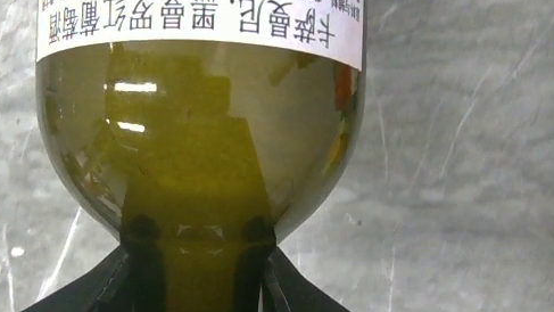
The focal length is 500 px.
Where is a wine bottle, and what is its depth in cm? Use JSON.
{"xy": [199, 6], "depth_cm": 8.1}
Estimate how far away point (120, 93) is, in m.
0.09
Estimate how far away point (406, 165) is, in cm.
21.8
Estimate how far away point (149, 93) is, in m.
0.08
